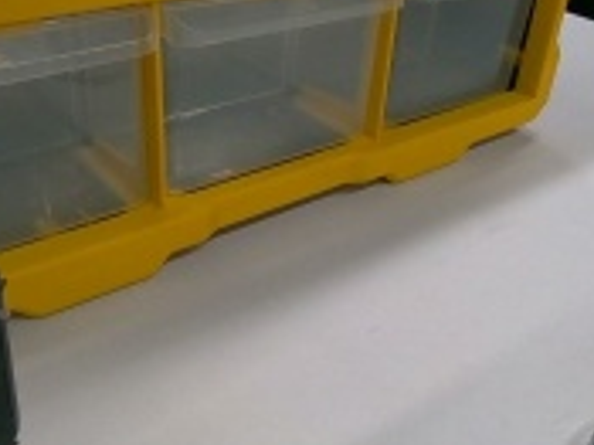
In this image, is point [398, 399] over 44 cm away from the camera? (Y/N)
N
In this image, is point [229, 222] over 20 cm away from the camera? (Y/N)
Y
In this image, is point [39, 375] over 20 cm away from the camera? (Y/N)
Y
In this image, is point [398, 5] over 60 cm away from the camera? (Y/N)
N
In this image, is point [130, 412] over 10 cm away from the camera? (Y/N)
Y
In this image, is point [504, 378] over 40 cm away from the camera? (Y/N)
N
